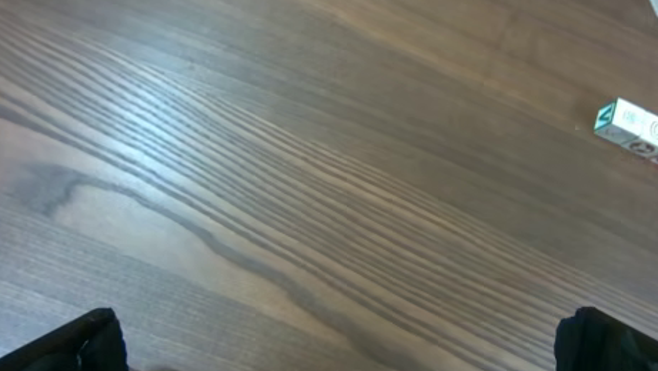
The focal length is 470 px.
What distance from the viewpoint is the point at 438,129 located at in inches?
17.06

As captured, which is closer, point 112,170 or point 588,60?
point 112,170

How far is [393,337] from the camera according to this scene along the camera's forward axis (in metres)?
0.39

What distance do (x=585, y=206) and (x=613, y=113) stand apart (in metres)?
0.09

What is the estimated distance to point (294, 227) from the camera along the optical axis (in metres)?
0.40

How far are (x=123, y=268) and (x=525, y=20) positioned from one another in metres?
0.45

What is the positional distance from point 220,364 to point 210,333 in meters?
0.03

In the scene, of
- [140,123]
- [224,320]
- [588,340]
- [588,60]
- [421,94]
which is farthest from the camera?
[588,60]

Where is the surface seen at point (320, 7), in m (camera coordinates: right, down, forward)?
(-0.008, -0.174, 0.447)

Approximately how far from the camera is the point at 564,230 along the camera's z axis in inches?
16.73

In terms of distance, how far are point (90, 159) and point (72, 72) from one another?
0.269 ft

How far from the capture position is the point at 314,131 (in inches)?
16.51

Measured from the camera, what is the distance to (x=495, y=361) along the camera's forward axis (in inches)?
15.46

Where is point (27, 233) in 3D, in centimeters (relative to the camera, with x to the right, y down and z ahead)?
(-23.9, 3.8, 37.6)

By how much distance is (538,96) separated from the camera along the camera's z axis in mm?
453

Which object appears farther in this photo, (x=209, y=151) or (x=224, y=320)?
(x=209, y=151)

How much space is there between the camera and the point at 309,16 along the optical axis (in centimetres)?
44.4

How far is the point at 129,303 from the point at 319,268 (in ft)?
0.50

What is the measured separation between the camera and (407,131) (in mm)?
429

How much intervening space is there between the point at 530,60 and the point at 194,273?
0.38 m

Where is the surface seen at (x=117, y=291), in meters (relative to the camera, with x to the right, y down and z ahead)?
(-0.166, 0.084, 0.374)

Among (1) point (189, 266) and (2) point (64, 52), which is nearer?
(1) point (189, 266)

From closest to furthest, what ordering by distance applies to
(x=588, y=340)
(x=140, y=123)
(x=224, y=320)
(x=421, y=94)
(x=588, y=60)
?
(x=588, y=340)
(x=224, y=320)
(x=140, y=123)
(x=421, y=94)
(x=588, y=60)
